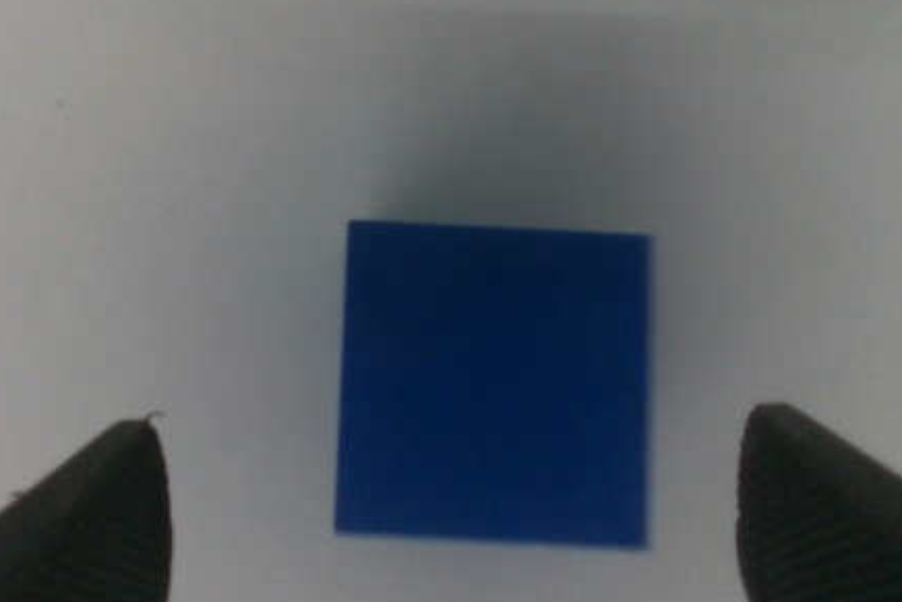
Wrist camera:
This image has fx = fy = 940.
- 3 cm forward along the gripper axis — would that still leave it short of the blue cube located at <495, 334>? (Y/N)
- Y
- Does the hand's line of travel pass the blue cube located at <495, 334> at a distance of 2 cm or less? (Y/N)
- Y
